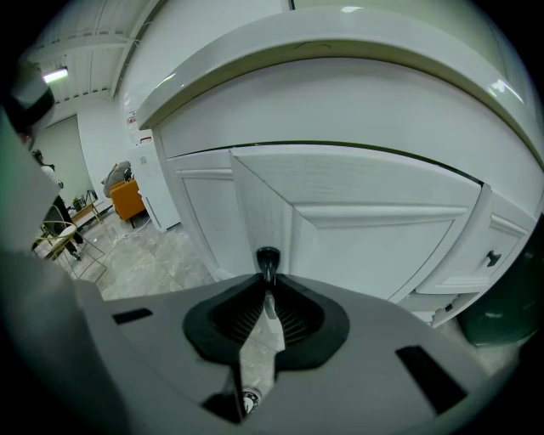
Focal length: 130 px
Which is at less depth: pixel <200, 240> or pixel <211, 137>?
Pixel <211, 137>
From where the camera is, is pixel <161, 142> the more distant one compared to pixel <254, 95>?
Yep
Which sits in front relative to the camera, pixel <321, 128> or pixel <225, 273>?
Pixel <321, 128>
